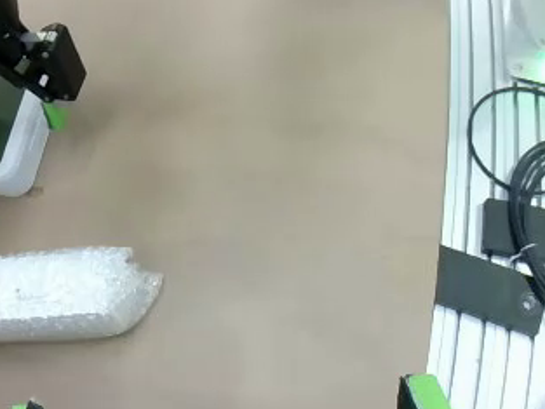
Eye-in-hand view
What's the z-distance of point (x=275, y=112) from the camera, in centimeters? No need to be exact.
57 cm
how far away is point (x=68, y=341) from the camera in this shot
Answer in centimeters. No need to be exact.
49 cm
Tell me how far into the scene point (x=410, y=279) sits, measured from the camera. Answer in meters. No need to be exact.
0.51 m
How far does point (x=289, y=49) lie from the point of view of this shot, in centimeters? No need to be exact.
59 cm
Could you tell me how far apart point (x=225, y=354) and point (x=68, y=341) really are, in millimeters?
129 mm
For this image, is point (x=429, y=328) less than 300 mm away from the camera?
no
